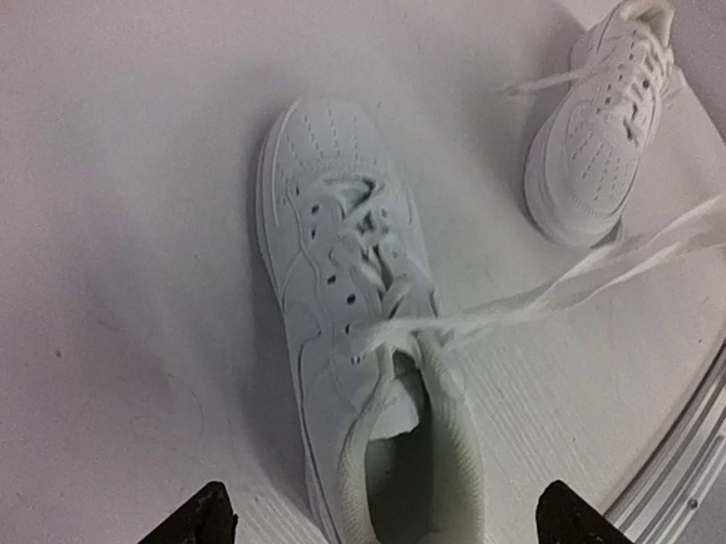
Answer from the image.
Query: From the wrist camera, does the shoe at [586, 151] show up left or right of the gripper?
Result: Right.
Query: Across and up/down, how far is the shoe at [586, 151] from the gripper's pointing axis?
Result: 5.6 in right / 2.3 in up.
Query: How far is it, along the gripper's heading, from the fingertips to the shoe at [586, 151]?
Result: 9.2 in.
